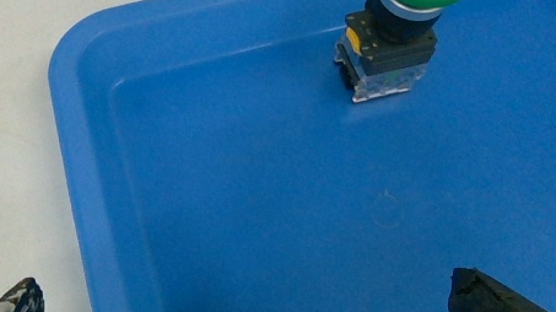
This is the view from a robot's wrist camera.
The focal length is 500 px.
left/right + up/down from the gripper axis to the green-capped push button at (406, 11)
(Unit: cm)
You'd move 6.9 cm to the right and 3.0 cm up.
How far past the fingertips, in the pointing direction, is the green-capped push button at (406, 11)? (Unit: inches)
About 5.0 in along the axis.
